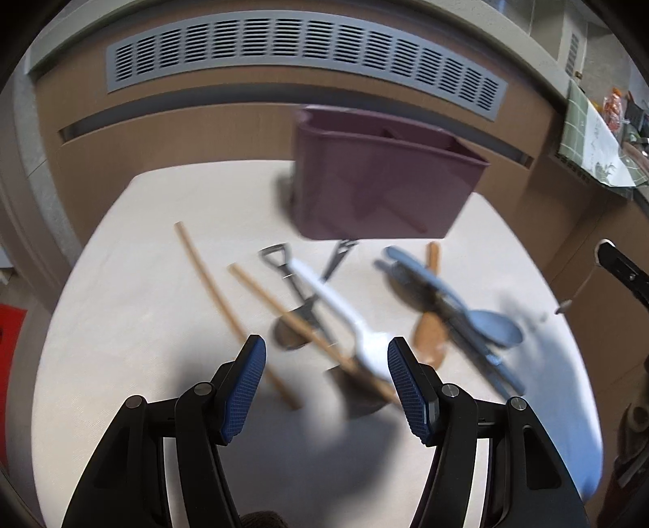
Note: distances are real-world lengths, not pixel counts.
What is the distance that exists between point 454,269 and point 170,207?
0.32m

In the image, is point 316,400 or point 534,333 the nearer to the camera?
point 316,400

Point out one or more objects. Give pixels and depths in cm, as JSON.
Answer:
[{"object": "purple divided utensil holder", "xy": [381, 182], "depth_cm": 19.2}, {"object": "white spoon", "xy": [344, 317], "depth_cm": 18.3}, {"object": "blue spoon", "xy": [478, 312], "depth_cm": 19.5}, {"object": "wooden spoon", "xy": [430, 337], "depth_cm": 17.4}]

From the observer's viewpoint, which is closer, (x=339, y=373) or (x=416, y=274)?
(x=339, y=373)

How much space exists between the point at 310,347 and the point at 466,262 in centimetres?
19.7

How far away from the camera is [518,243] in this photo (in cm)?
30.6

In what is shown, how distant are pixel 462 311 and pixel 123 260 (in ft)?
1.03

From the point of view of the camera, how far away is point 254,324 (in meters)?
0.17

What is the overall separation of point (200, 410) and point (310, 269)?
0.508ft

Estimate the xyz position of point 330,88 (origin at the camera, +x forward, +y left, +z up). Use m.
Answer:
(0.257, -0.006, 0.239)

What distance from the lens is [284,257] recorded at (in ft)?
0.70

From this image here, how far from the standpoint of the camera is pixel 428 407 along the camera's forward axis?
0.219 ft

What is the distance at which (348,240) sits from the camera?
239mm

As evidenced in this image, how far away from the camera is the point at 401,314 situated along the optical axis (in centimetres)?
19.2

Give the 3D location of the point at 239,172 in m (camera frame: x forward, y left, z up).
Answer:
(0.298, 0.115, 0.136)

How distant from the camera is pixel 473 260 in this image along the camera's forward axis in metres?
0.25

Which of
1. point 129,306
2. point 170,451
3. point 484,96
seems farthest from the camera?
point 484,96

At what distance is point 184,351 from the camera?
14.4 centimetres
